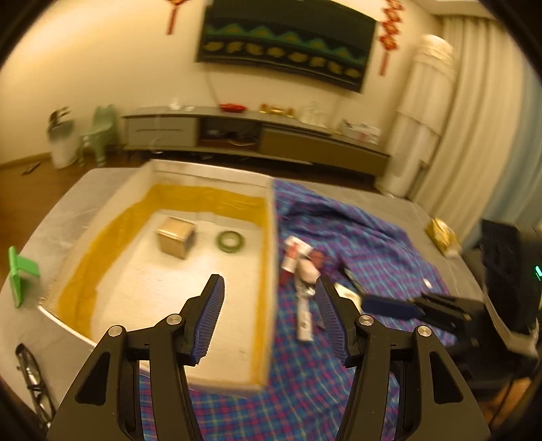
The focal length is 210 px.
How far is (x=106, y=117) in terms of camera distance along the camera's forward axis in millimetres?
1274

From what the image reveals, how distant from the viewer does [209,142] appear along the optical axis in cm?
147.2

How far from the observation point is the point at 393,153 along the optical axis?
1595 mm

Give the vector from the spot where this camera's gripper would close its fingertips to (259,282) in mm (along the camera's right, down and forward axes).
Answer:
(-13, 58, 192)

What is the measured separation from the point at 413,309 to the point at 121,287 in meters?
0.373

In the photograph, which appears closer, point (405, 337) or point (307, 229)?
point (405, 337)

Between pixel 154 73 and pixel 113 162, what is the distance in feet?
2.810

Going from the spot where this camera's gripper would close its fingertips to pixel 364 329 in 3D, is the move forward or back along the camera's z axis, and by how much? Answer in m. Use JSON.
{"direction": "back", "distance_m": 0.058}

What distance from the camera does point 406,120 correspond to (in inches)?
54.07

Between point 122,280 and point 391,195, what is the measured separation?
210.8 cm

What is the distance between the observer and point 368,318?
0.078 metres

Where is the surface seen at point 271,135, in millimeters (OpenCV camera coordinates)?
(25, -637, 1412)

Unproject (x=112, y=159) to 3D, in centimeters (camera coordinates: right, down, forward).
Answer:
(-144.2, -60.0, 148.2)

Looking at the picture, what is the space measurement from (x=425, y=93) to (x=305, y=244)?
1.841 m

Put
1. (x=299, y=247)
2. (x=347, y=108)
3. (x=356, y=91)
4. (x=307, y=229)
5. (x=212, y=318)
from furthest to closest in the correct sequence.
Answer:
(x=347, y=108) → (x=356, y=91) → (x=307, y=229) → (x=299, y=247) → (x=212, y=318)

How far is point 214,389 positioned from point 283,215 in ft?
1.138

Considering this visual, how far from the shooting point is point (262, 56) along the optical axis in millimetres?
1206

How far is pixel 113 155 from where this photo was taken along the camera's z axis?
1.533 m

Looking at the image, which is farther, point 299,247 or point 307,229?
point 307,229

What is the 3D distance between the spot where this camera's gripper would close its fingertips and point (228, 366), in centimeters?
17.2

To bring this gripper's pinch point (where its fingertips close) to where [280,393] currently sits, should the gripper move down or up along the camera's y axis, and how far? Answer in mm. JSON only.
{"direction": "down", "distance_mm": 172}

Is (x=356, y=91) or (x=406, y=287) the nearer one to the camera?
(x=406, y=287)

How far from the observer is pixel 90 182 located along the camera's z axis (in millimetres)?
447

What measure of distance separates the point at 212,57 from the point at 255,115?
600mm

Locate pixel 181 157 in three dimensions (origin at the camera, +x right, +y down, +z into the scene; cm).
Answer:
(-73.8, -56.4, 161.3)

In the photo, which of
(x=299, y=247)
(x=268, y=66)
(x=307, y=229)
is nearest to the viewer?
(x=299, y=247)

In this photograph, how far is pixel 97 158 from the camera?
1.309 m
